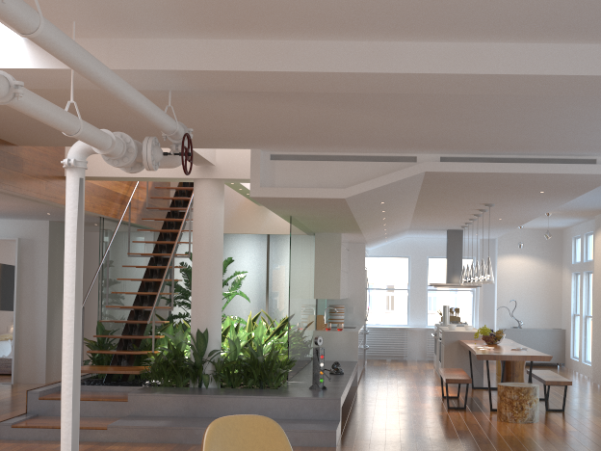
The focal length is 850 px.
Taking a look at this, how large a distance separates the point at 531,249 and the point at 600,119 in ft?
36.2

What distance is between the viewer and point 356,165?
316 inches

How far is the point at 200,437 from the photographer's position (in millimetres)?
7761

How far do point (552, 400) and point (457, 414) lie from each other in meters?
2.07

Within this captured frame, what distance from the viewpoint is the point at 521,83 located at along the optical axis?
4863 millimetres

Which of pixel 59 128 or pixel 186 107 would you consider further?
pixel 186 107

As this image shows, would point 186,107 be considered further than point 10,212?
No

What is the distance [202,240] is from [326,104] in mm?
3523

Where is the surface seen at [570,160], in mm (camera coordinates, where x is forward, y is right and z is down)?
(7856, 2521, -611)

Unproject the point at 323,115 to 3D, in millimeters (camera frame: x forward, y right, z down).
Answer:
(6353, 171, -808)

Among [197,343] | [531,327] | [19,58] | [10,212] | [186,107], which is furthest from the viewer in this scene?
[531,327]

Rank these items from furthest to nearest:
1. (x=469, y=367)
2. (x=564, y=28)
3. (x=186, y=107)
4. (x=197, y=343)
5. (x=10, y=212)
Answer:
(x=469, y=367) → (x=10, y=212) → (x=197, y=343) → (x=186, y=107) → (x=564, y=28)

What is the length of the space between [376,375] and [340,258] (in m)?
2.60

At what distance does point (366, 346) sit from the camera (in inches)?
622

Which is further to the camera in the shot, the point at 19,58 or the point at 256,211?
the point at 256,211

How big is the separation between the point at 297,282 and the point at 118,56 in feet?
19.4

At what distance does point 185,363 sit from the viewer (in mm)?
9008

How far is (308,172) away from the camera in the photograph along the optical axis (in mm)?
8062

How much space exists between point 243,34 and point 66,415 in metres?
2.40

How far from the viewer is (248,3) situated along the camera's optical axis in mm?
4232

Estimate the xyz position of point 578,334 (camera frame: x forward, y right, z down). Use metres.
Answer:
(15.47, 5.17, 2.03)

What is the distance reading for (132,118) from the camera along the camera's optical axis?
6.72m

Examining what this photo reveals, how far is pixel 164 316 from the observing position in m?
13.5
